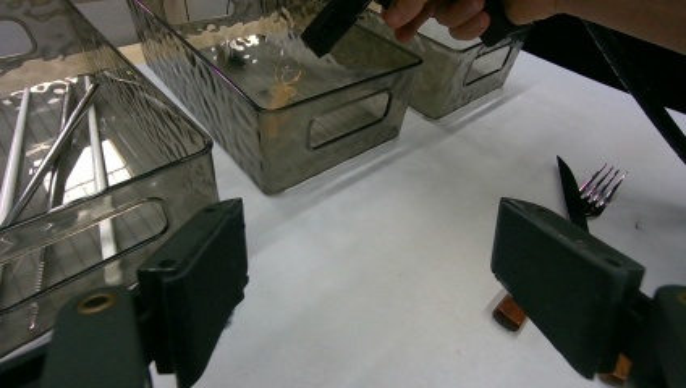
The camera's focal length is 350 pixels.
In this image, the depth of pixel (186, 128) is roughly 8.1 inches.
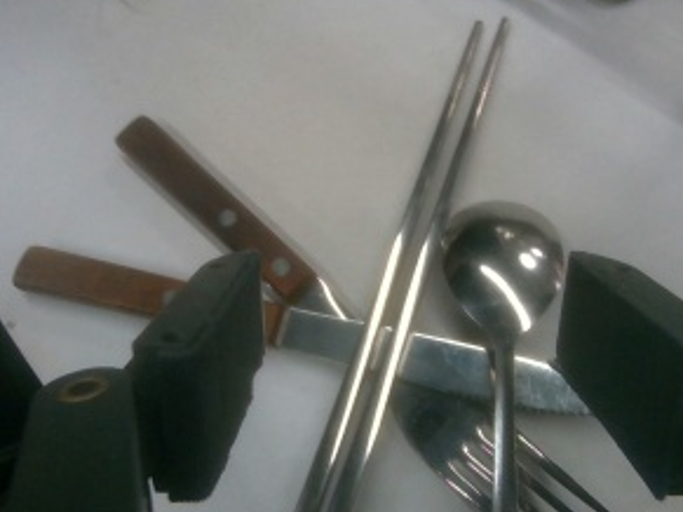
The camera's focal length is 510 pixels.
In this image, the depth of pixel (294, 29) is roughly 8.4 inches.
